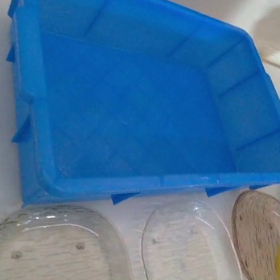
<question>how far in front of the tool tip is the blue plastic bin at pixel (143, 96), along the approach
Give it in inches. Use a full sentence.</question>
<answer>The approach depth from the fingertips to the blue plastic bin at pixel (143, 96) is about 13.9 inches.</answer>
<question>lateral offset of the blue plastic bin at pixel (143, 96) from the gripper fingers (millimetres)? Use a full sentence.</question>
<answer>The left/right gap between the gripper fingers and the blue plastic bin at pixel (143, 96) measures 29 millimetres right.</answer>
